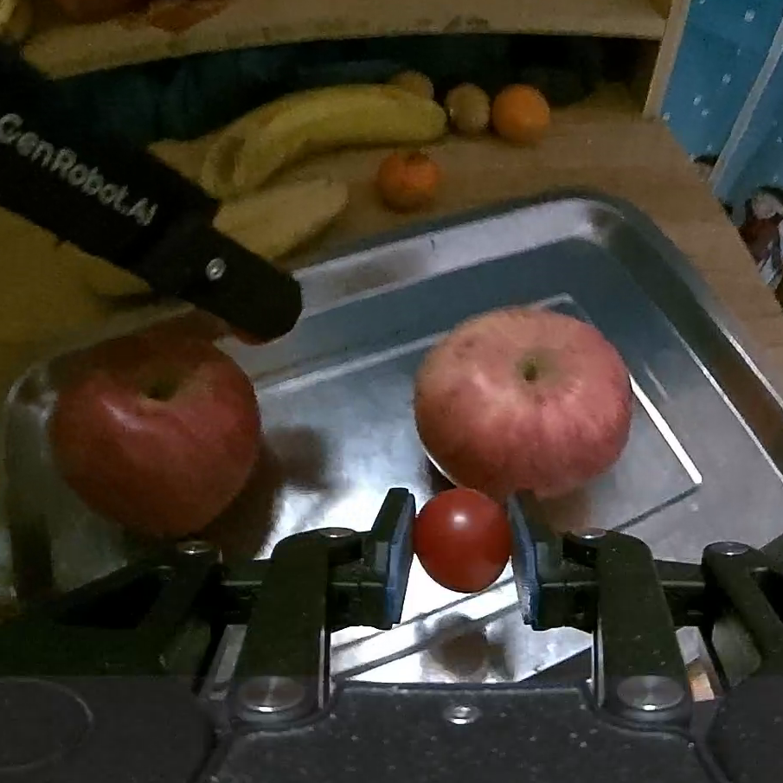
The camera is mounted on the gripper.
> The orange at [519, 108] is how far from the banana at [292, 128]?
11.9cm
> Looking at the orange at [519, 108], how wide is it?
3.1cm
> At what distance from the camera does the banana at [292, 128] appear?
30.6cm
